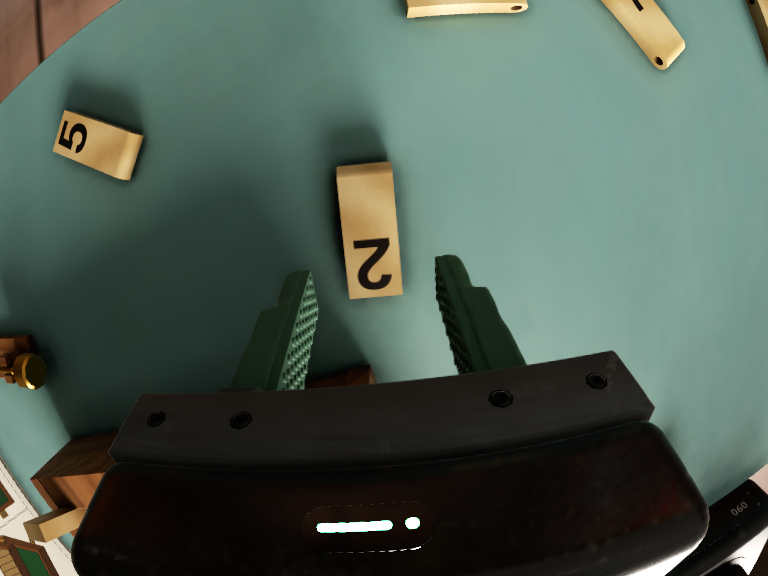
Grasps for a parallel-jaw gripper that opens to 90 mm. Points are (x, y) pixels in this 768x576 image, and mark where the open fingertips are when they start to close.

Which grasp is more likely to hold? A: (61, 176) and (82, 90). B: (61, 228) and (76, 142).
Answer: A

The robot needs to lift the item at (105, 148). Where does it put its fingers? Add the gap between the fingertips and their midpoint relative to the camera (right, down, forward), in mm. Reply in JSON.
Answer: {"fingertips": [[90, 181], [113, 106]], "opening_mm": 51, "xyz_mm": [-184, -94, 195]}

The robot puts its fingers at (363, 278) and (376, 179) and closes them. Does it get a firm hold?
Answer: No

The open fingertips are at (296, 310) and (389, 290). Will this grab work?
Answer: No

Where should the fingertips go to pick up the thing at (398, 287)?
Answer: [[323, 233], [417, 225]]

